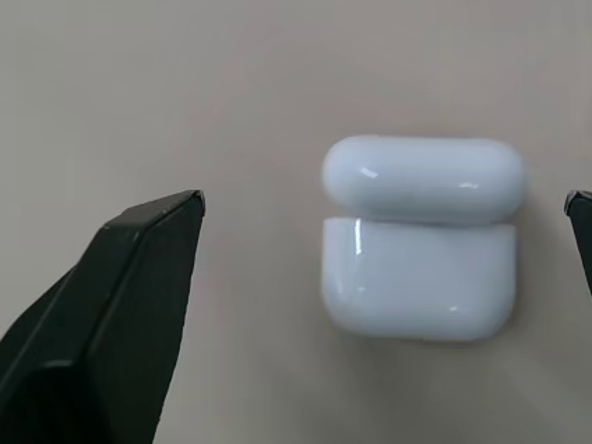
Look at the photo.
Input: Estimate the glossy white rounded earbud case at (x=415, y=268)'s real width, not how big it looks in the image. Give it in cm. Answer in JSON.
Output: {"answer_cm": 4.5}
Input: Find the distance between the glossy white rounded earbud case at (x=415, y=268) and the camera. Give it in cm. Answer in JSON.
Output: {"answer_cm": 12.5}
